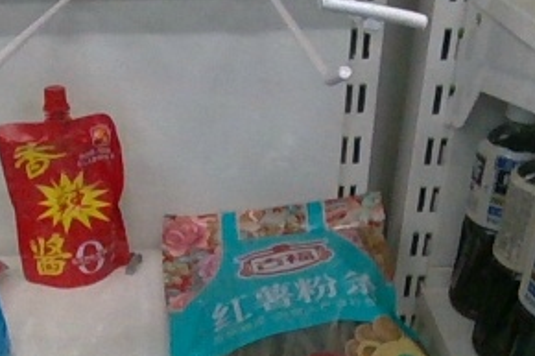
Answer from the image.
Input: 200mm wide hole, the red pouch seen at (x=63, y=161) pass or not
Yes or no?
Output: Yes.
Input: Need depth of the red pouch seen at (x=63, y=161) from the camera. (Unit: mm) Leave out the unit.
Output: 604
